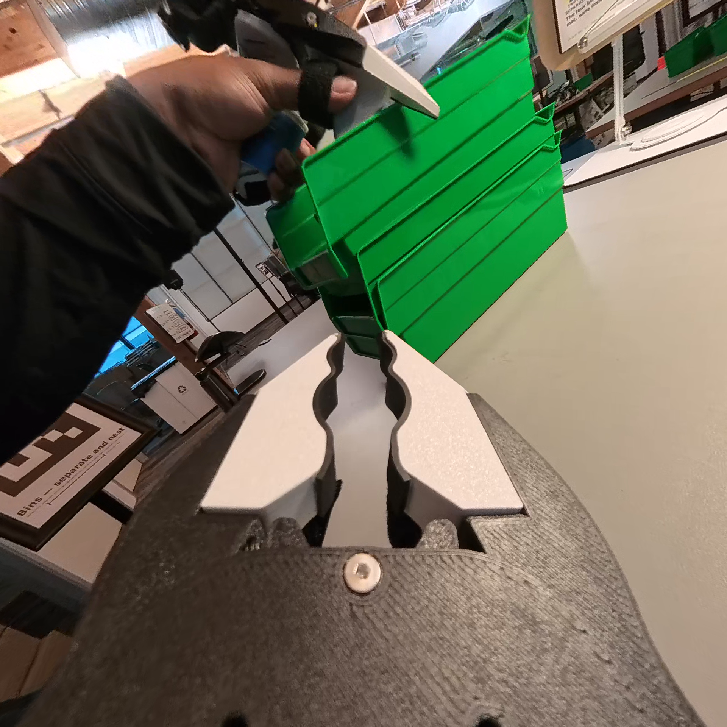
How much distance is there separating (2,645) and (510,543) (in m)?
2.608

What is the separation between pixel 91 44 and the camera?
187.9 centimetres

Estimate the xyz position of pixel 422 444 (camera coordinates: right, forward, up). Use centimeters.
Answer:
(1.5, 7.9, -2.1)

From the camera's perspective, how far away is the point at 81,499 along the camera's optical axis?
0.511 m

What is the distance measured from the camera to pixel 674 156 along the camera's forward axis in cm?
36.5

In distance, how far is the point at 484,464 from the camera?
7.4cm

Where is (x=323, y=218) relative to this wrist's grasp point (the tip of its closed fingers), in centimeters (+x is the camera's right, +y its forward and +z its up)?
(-2.6, 5.5, 8.4)

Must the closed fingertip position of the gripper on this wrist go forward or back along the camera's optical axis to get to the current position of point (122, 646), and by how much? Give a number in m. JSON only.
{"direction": "back", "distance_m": 0.111}

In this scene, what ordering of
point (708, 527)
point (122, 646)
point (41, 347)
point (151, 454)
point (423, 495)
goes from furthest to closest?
point (151, 454)
point (41, 347)
point (708, 527)
point (423, 495)
point (122, 646)

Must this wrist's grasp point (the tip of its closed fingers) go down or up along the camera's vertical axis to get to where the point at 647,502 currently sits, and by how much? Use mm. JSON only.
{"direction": "down", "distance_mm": 72}

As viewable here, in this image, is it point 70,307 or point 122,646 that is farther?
point 70,307

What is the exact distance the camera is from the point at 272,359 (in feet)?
2.121

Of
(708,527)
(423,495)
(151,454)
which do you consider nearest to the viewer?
(423,495)

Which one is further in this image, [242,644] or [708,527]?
[708,527]

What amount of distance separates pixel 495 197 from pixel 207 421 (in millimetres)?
3994

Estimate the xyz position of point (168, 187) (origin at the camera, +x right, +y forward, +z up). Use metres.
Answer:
(-0.131, 0.205, 0.118)

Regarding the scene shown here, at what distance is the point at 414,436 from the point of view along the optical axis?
81mm

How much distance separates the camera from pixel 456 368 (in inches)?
10.63

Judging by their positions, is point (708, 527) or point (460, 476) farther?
point (708, 527)

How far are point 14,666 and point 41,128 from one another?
13.839ft

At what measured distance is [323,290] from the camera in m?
0.296

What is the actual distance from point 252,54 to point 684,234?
0.359 m

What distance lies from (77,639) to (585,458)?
0.187 meters

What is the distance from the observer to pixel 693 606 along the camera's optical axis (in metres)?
0.098

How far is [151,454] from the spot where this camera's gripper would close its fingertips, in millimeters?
4749

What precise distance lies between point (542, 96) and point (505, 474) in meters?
4.578

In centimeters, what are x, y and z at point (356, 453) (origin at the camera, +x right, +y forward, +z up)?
(-0.5, 25.2, -7.4)
